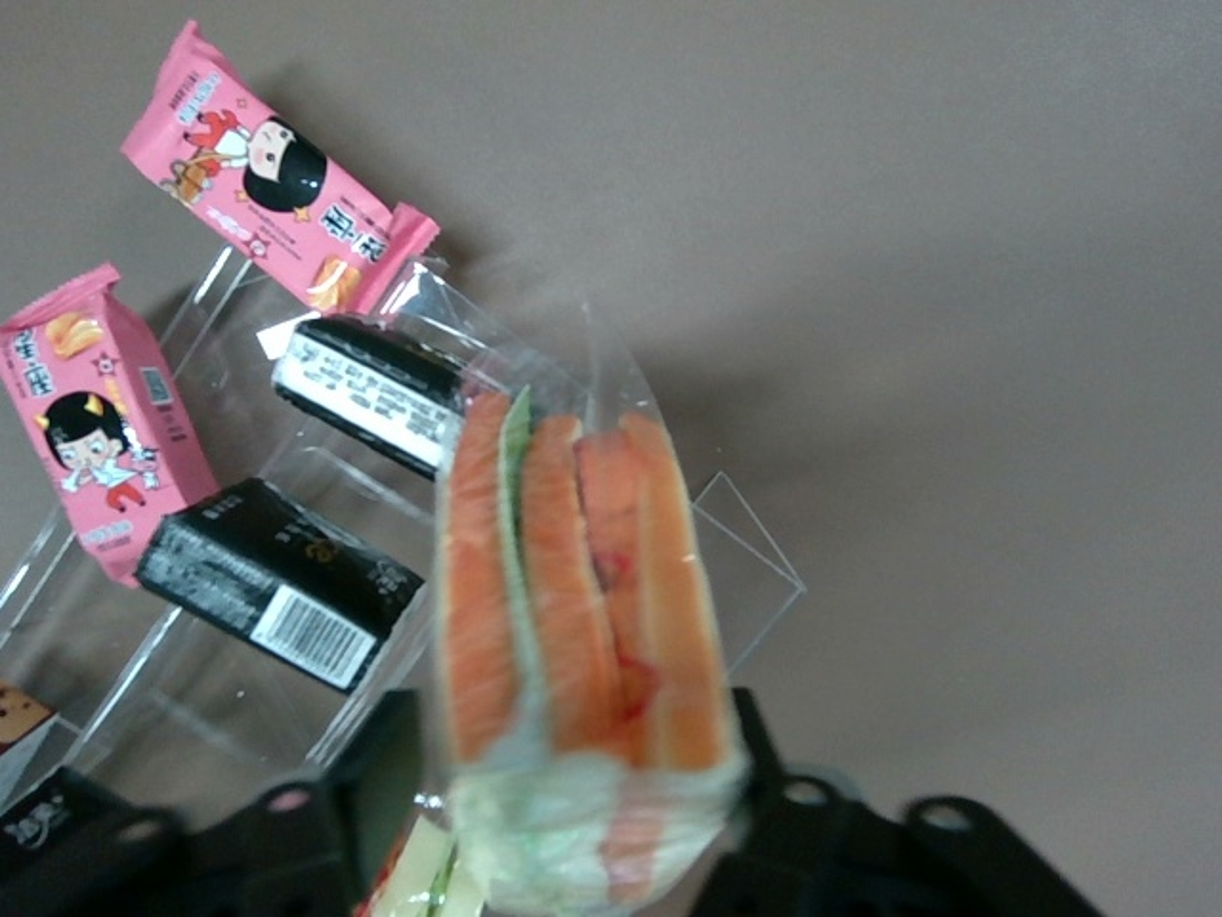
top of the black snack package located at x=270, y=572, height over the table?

14.4cm

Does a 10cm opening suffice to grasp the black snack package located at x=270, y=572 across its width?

Yes

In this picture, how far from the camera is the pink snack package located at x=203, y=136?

26.4cm

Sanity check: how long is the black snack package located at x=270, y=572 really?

7.2cm

